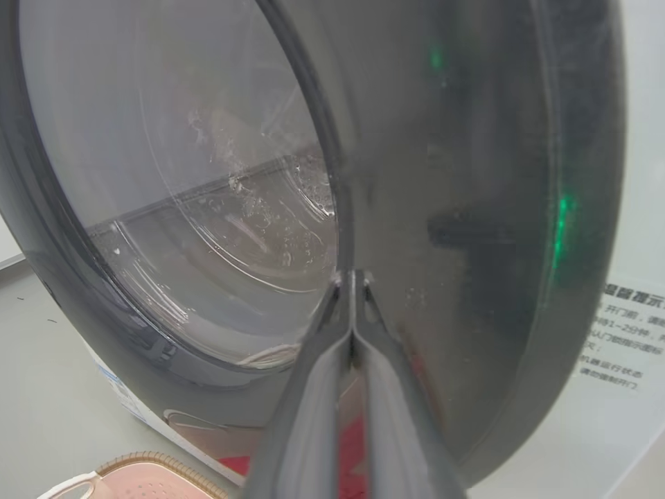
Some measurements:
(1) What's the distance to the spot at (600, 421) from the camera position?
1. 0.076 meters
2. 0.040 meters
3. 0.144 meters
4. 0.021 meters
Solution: 3
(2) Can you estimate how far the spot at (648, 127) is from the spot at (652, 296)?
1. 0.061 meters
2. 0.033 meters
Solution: 1
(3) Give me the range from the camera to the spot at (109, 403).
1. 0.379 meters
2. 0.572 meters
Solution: 2
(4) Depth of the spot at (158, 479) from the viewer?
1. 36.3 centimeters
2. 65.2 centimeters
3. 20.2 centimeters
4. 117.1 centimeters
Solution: 1
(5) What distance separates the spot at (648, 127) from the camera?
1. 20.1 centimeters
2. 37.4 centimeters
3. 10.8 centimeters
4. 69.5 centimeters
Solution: 3
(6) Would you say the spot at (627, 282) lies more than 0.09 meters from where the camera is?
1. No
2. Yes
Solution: 2
